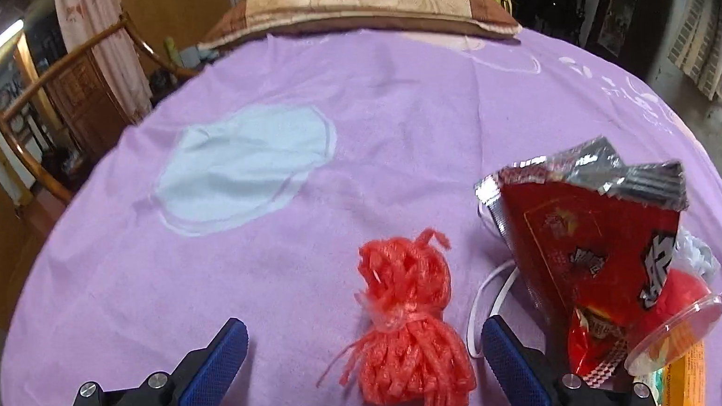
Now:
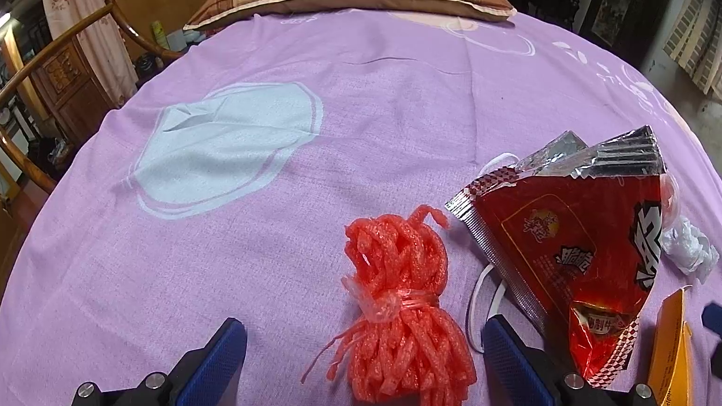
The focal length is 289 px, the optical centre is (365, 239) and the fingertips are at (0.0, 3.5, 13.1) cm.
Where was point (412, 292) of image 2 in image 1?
[418, 306]
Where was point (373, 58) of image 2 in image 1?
[383, 81]
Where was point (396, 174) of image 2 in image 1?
[405, 197]
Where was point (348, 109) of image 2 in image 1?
[361, 132]
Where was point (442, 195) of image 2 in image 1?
[447, 217]
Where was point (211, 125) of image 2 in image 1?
[229, 147]
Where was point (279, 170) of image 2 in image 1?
[295, 192]
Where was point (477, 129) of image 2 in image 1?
[483, 150]
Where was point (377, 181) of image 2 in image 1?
[387, 204]
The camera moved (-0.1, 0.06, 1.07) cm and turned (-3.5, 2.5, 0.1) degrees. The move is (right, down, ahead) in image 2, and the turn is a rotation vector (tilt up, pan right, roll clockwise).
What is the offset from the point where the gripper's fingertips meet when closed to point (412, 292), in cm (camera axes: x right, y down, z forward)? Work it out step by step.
Same point in image 1: (418, 306)
Lens distortion: small
Without the rotation = (418, 306) rotated by (3.5, -2.5, -0.1) degrees = (405, 287)
Parallax in x = 405 - 412 = -7 px, too small to triangulate
Estimated depth ~ 8.7 cm
Right of the camera = (x - centre x) * depth / focal length = (412 - 365) * 8.7 / 289 = 1.4 cm
Down from the camera = (y - centre y) * depth / focal length = (292 - 239) * 8.7 / 289 = 1.6 cm
Offset = (right, down, depth) - fingertips = (1.4, 1.6, 8.7) - (0.0, 3.5, 13.1) = (1.4, -1.9, -4.4) cm
Would the fingertips close on that exact spot? no
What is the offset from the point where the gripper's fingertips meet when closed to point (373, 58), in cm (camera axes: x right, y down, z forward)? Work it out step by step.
Same point in image 1: (383, 81)
Lens distortion: too large to triangulate
Estimated depth ~ 24.1 cm
Right of the camera ~ 0.7 cm
Down from the camera ~ -17.6 cm
Offset = (right, down, depth) - fingertips = (0.7, -17.6, 24.1) - (0.0, 3.5, 13.1) = (0.7, -21.1, 11.0) cm
Would the fingertips close on that exact spot? no
